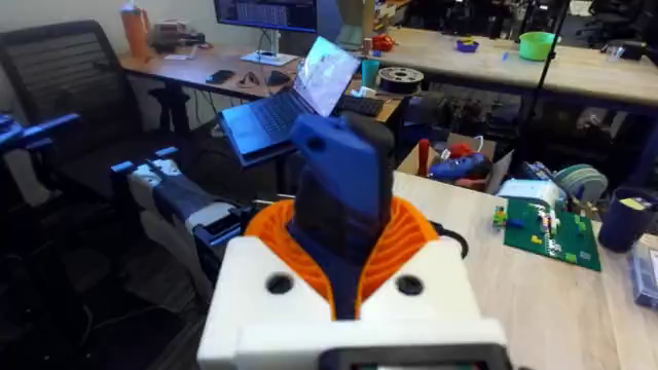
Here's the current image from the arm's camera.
* **point (230, 66) observed depth:** 1.95 meters
* **estimated depth of point (447, 59):** 2.21 meters
* **depth of point (365, 35):** 2.27 meters
* **range to point (155, 271):** 1.80 meters
* **point (366, 33) distance to camera:** 2.27 meters
* **depth reading for point (333, 15):** 2.32 meters
* **point (626, 87) observed depth:** 1.86 meters
* **Euclidean distance point (447, 59) to point (333, 15):** 0.74 meters
